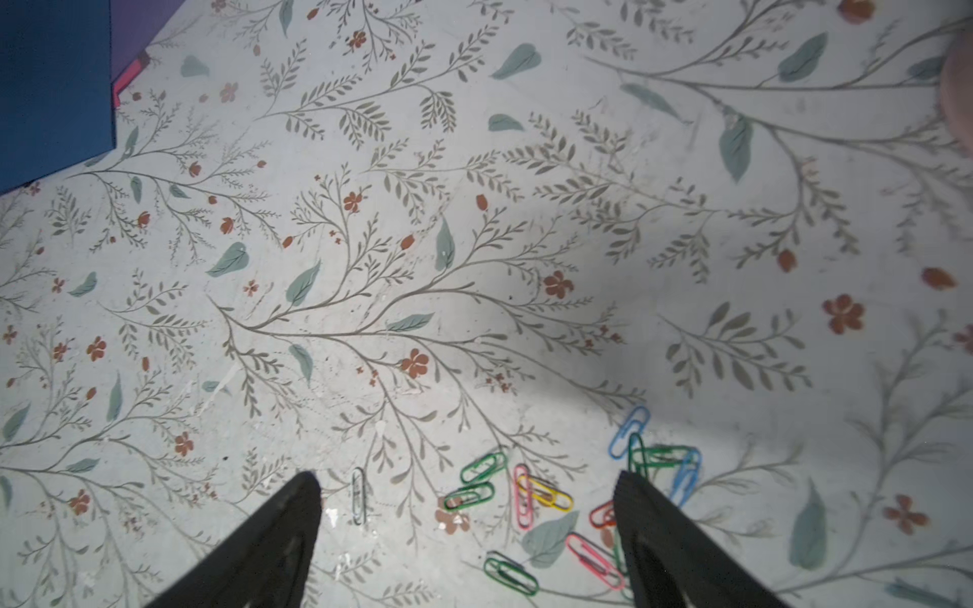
how far is the green paperclip at pixel (491, 463) in front of gripper along the direction its pointing
In inches, please. Just the number.
Answer:
2.4
how far is the green clip at pixel (501, 571) in front of gripper along the direction its pointing
In inches, please. Just the number.
Answer:
1.3
does the gripper's pointing line pass within 1 inch of the green paperclip at pixel (491, 463)
Reply YES or NO.
Answer:
NO
How far to the left or right of where the gripper is pointing is the green clip at pixel (501, 571) in inches? Just the number. Positive means right.
Answer:
0.6
In the wrist-mounted camera's picture, how far above or below the tool's aim does the green clip at pixel (501, 571) appear in inches? Just the number. Use signs: + is up.
Answer:
-4.0
